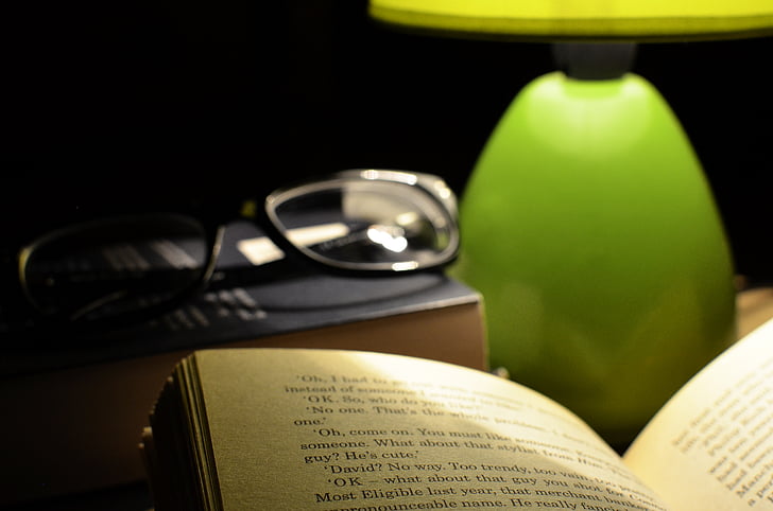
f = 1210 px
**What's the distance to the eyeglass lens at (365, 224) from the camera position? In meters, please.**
About 0.373 meters from the camera.

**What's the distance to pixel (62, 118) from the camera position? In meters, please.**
About 0.398 meters from the camera.

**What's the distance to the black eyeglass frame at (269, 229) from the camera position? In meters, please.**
About 0.338 meters from the camera.

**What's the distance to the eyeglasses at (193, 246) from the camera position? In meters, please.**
About 0.357 meters from the camera.

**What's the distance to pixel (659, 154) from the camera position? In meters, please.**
About 0.297 meters from the camera.

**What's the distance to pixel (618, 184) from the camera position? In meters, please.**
About 0.294 meters from the camera.

